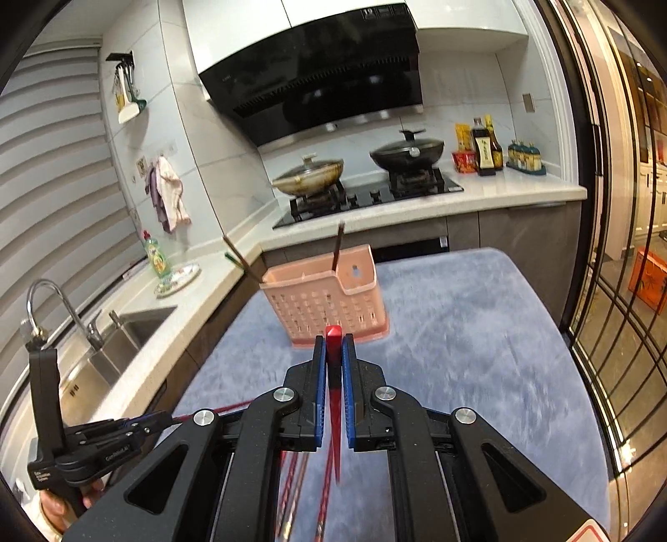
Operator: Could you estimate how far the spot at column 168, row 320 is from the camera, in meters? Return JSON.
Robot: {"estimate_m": 0.585}
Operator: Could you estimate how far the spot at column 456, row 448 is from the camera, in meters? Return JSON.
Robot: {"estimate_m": 0.055}
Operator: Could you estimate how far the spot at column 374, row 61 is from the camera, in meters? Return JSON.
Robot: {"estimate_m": 0.760}
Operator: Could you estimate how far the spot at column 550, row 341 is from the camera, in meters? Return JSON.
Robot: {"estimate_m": 0.288}
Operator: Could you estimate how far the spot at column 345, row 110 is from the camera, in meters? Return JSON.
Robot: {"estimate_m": 1.054}
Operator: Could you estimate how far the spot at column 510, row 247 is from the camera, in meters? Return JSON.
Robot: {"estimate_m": 0.796}
